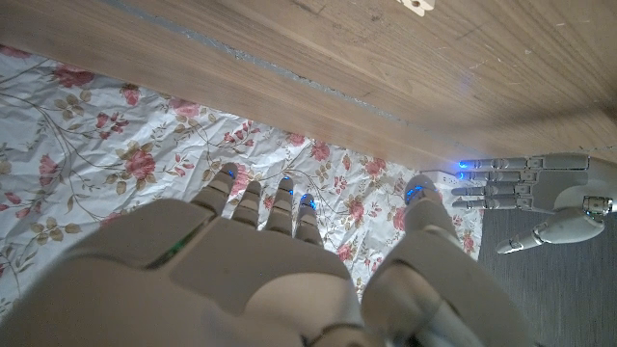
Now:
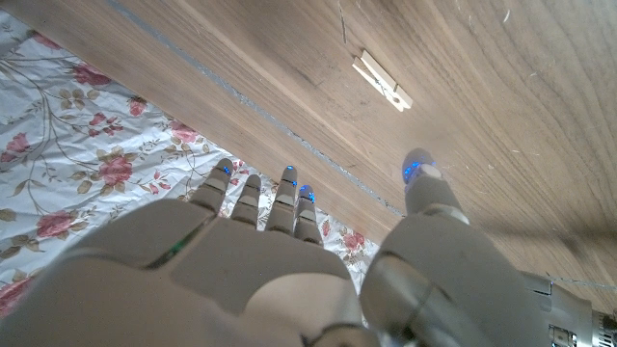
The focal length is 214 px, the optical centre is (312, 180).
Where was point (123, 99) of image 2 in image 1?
[116, 91]
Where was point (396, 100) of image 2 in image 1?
[416, 4]
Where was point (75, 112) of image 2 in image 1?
[79, 119]
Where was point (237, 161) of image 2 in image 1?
[246, 121]
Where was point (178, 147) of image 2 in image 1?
[186, 125]
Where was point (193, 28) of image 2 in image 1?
out of view
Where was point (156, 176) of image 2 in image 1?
[178, 159]
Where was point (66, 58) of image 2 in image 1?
[41, 64]
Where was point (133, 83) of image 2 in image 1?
[117, 70]
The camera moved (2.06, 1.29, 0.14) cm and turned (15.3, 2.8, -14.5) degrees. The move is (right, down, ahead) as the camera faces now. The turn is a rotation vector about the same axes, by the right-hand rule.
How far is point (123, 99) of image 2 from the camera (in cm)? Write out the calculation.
Same point in image 1: (116, 91)
Lens distortion: small, but non-square pixels can throw off triangulation
Estimated depth ≈ 45.4 cm
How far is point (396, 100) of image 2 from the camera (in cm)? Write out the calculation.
Same point in image 1: (416, 4)
Lens distortion: small, but non-square pixels can throw off triangulation
Estimated depth ≈ 22.0 cm
